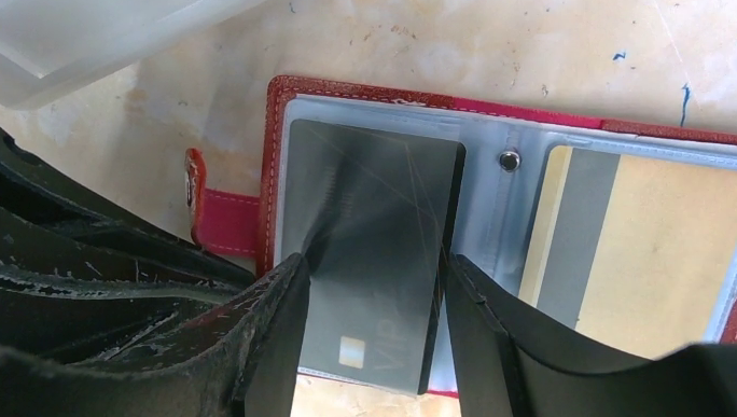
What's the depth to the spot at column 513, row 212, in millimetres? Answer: Close to 148mm.
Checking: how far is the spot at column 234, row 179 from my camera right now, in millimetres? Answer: 160mm from the camera.
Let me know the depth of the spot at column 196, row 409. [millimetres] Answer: Close to 63mm.
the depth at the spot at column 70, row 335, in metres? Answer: 0.113m.
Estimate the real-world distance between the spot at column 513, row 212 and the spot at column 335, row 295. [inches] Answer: approx 2.6in
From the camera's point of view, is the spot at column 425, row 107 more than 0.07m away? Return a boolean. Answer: True
